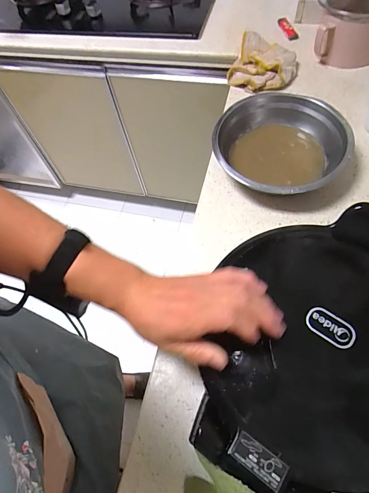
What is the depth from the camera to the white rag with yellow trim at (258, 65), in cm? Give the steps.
Opposite edges: (238, 56), (294, 79)
Actual span across the line of sight ≈ 13.9 cm
Apparent span = √((294 - 238)² + (79 - 56)²) = 61 px
Focal length ≈ 320 px
Depth = focal length × actual span / apparent span = 320 × 13.9 / 61 = 72.9 cm
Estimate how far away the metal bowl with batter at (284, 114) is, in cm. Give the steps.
Opposite edges: (211, 143), (354, 143)
Actual span across the line of sight ≈ 26.0 cm
Apparent span = 354 - 211 = 143 px
Depth = focal length × actual span / apparent span = 320 × 26.0 / 143 = 58.2 cm
